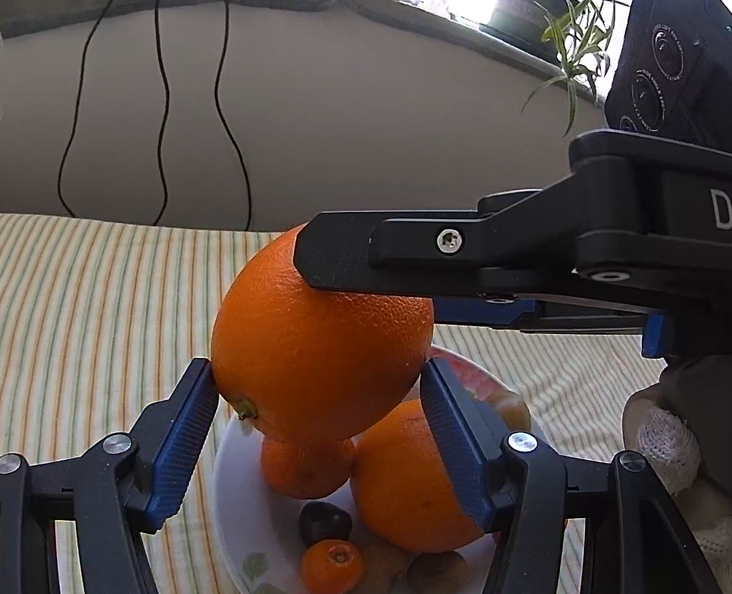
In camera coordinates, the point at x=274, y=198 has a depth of 464 millimeters.
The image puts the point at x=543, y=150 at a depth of 523 millimeters.
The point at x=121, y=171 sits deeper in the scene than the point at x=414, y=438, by 200 millimeters.
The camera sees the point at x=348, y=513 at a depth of 157 millimeters.
